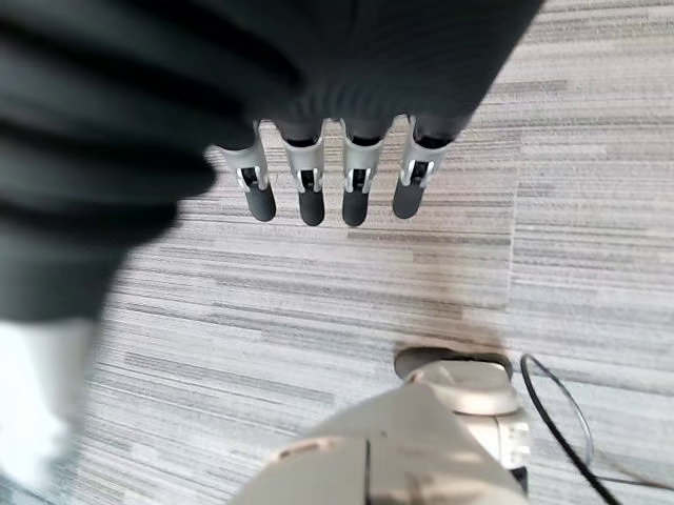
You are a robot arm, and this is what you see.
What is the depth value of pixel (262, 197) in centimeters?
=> 18.7
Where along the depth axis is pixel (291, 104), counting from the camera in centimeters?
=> 6.9
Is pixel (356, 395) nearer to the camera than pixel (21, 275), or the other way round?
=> pixel (21, 275)
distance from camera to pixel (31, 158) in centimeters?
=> 7.9
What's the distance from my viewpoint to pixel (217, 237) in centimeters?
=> 65.2
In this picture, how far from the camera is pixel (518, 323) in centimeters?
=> 50.4
